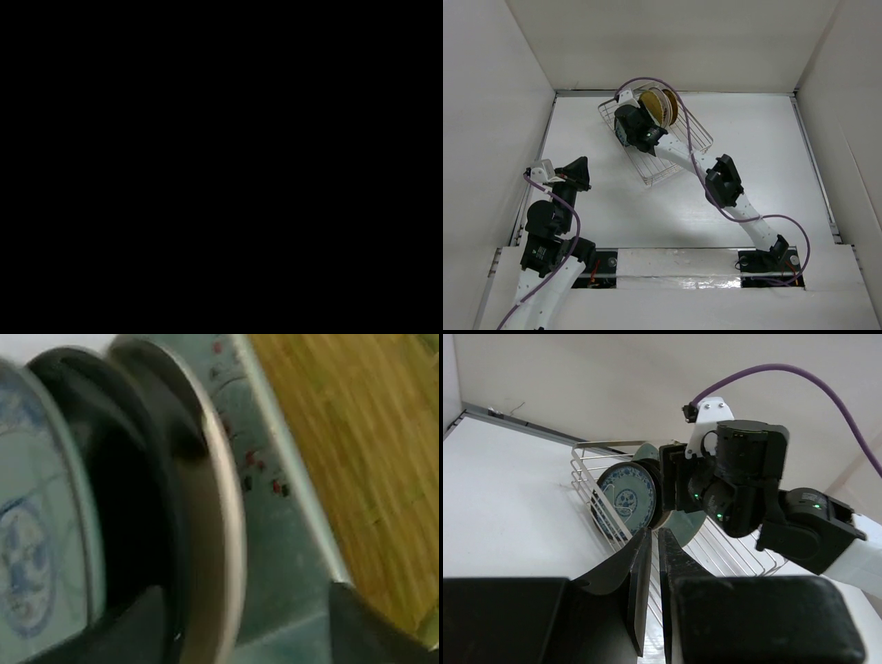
Which of the two, the woven yellow-green plate near (373, 434) or point (330, 544), is further from the camera? -> My answer is the woven yellow-green plate near (373, 434).
Work out how far the pale green rectangular plate near (283, 648) is from the camera's viewpoint. [centimeters] -> About 17.8 cm.
Point (271, 344) or point (416, 602): which one is nearer the camera? -> Closer: point (416, 602)
From the camera, how far is point (356, 569)? [centimeters] -> 20.5 cm or so.
Is the camera more than 40 cm away from point (77, 562)? Write 1 for yes and 0 for no. -> 0
Distance from the woven yellow-green plate near (373, 434) to point (416, 602)? [centimeters] -> Approximately 6.4 cm.
